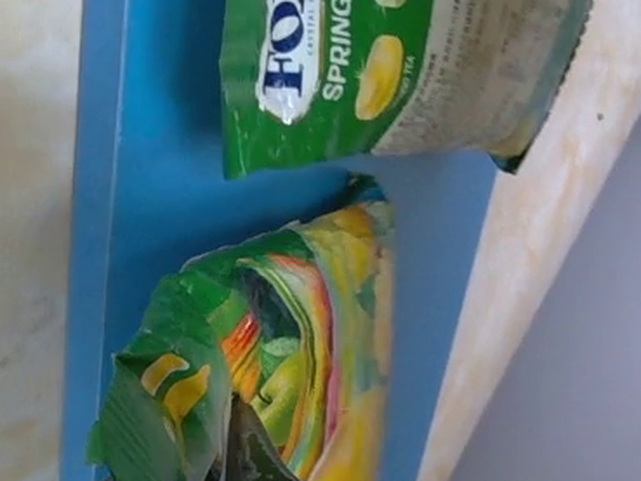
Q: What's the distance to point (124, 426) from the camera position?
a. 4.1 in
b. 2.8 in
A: a. 4.1 in
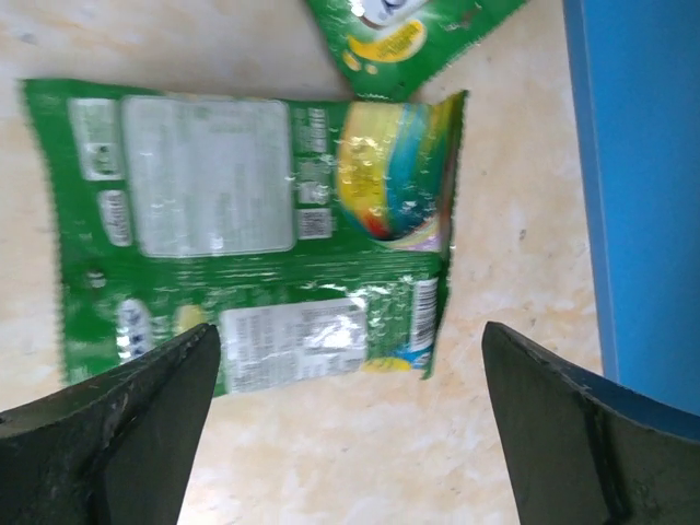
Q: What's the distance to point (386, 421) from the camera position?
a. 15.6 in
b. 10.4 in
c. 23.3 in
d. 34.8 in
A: b. 10.4 in
